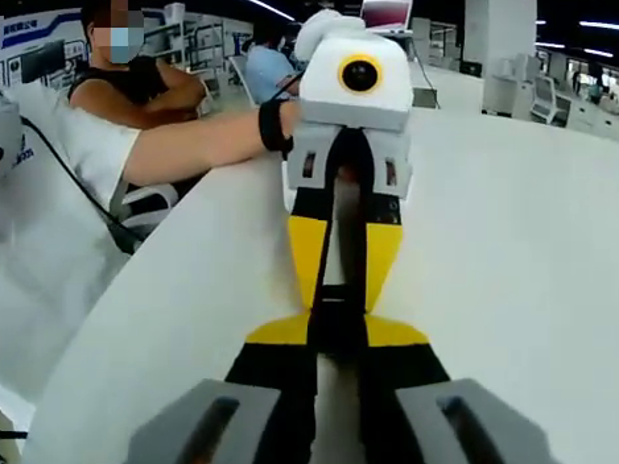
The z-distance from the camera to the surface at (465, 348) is 4.6 inches.
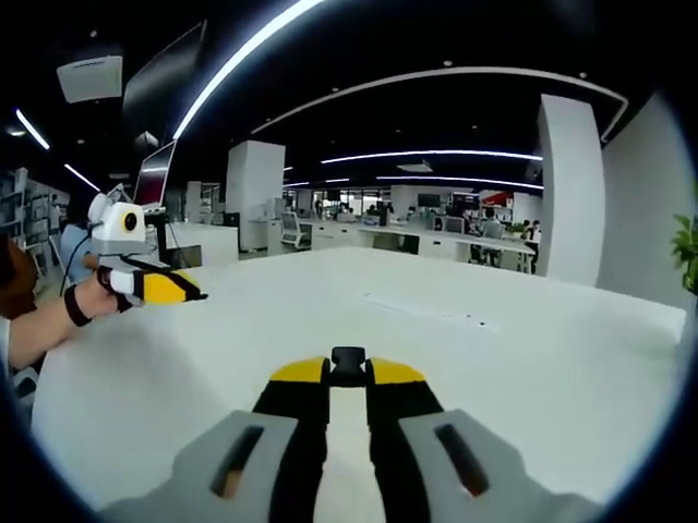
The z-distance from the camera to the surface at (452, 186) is 192.1 inches.
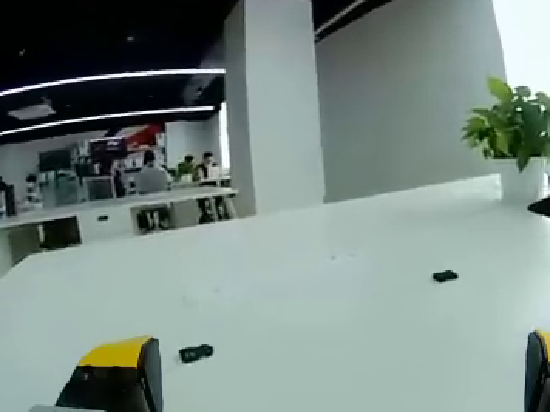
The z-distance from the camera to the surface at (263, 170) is 112.7 inches.
